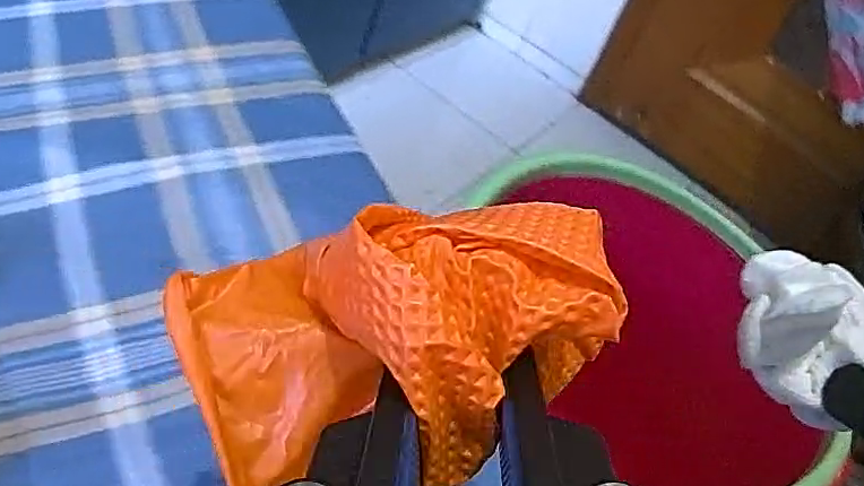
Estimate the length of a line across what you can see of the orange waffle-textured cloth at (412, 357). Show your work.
True span ~ 5.2 cm
Edges: (362, 211), (456, 484)
Span in pixels = sqrt((456 - 362)**2 + (484 - 211)**2) = 289 px
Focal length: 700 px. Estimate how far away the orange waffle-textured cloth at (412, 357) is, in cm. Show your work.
Depth = focal length * true span / span in pixels = 700 * 5.2 / 289 = 12.6 cm
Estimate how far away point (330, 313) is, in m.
0.122
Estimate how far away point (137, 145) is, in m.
0.292
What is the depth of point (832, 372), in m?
0.195
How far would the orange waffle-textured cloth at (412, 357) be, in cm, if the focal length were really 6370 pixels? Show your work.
Depth = focal length * true span / span in pixels = 6370 * 5.2 / 289 = 114.6 cm
